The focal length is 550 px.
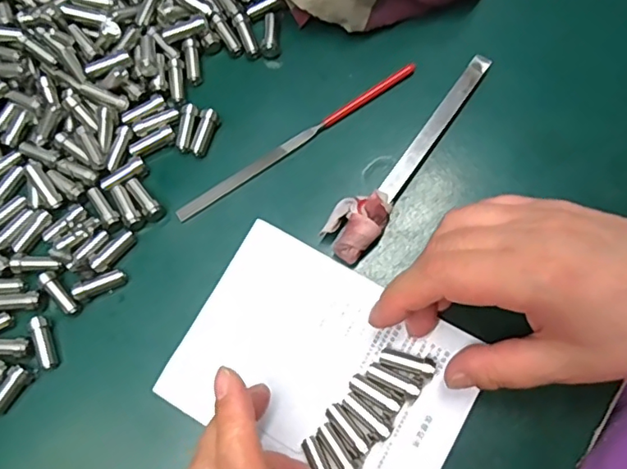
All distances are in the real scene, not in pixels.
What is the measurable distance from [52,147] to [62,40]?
0.207 feet

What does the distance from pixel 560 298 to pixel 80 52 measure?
0.285 metres

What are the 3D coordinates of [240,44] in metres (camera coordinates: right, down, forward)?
(-0.043, -0.112, 0.325)

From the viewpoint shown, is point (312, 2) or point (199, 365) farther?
point (312, 2)

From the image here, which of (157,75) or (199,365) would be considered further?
(157,75)

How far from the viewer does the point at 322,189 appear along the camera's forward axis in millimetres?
302

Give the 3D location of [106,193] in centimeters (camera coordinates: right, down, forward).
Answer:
(-11.4, -2.3, 30.4)

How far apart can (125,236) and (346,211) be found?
0.394 feet

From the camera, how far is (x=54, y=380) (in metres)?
0.286

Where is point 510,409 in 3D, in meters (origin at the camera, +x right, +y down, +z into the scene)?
(0.095, 0.084, 0.265)

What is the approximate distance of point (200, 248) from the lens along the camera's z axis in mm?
300

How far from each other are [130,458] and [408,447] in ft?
0.462

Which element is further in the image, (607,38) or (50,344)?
(607,38)

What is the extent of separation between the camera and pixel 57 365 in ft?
0.938

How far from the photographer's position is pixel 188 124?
1.018ft

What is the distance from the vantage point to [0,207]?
30.4cm

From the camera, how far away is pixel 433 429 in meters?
0.263

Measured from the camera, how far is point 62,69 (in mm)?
320

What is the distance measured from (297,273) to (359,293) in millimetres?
34

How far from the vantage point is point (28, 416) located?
0.283 meters

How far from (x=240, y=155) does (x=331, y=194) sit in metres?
0.057
